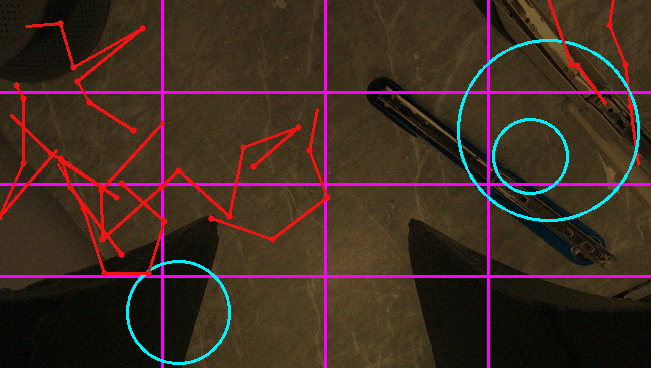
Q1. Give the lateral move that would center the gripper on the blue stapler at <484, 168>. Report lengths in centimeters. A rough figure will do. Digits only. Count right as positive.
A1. 15

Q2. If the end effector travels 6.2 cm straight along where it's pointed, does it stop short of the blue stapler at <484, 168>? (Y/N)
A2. Y

